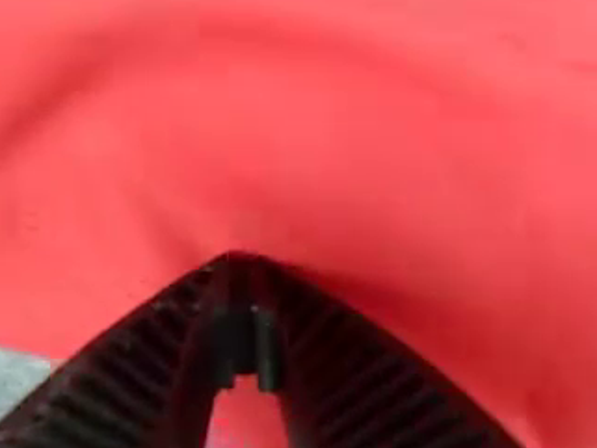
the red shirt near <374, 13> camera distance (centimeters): 11.0
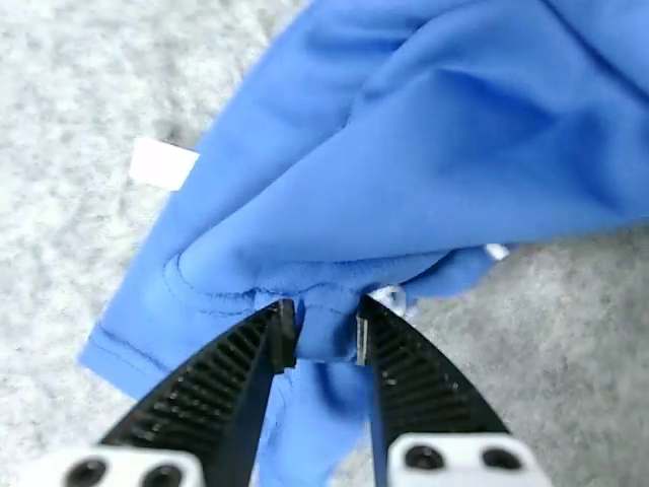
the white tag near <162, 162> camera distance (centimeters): 15.8
